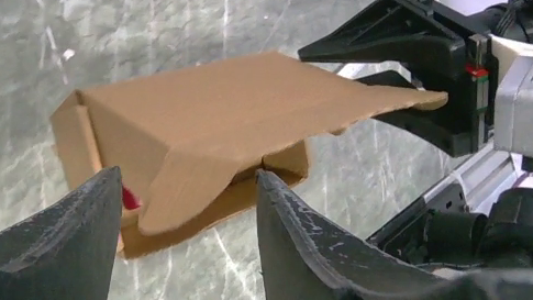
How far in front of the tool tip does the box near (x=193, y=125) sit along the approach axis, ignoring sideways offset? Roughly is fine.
3 in or so.
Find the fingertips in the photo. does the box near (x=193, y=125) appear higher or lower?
In the photo, the box near (x=193, y=125) appears higher than the fingertips.
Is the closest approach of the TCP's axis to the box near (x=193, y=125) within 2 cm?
No.
